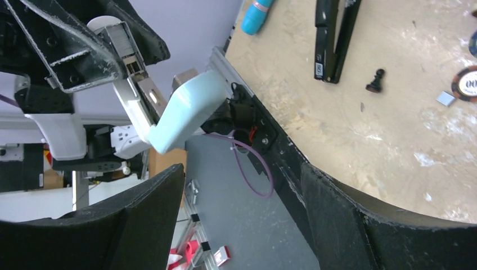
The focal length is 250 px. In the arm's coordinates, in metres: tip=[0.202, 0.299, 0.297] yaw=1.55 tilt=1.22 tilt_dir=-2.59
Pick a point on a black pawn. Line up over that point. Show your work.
Black pawn: at (373, 87)
Going straight down, the gripper lands at: (426, 171)
Offset right in the picture ≈ -0.047 m
Offset up in the picture ≈ 0.117 m
Picture right, in the arm's axes = (cos(yaw), sin(yaw)) = (cos(1.55), sin(1.55)) = (0.021, 1.000)
Picture up, in the arm's axes = (-sin(yaw), cos(yaw)) = (-1.000, 0.021)
Move = offset right × picture right + offset up × picture up = -0.047 × (0.021, 1.000) + 0.117 × (-1.000, 0.021) = (-0.118, -0.045) m
Goal = tip + move = (0.202, 0.299) + (-0.118, -0.045) = (0.084, 0.254) m
Distance to move = √((-0.118)² + (-0.045)²) = 0.126 m
Lined up before moving (within 0.02 m)? 0.126 ≥ 0.02, so no
